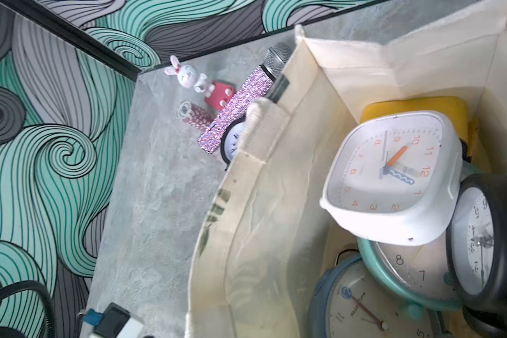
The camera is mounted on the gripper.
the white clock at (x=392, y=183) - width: 9.3 cm.
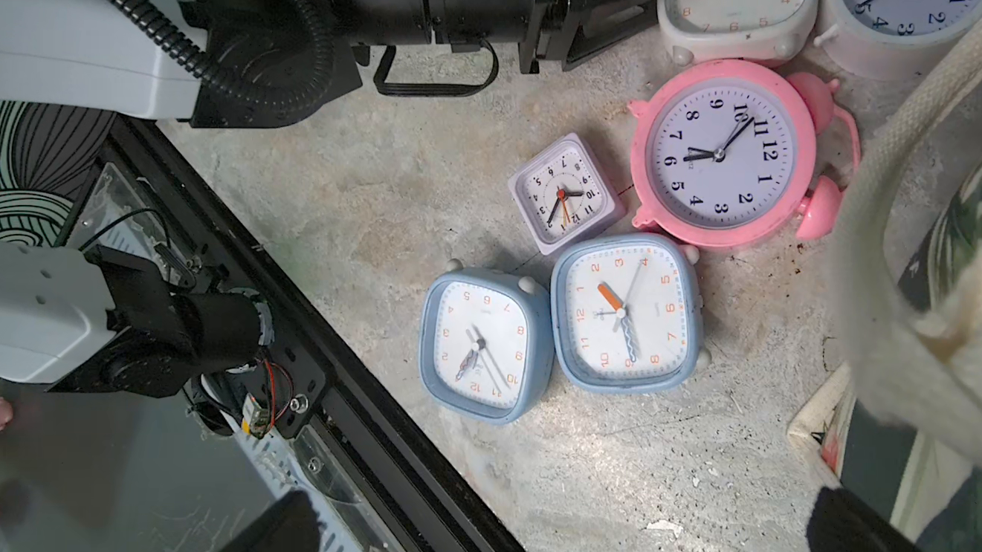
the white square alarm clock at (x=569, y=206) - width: 6.4 cm.
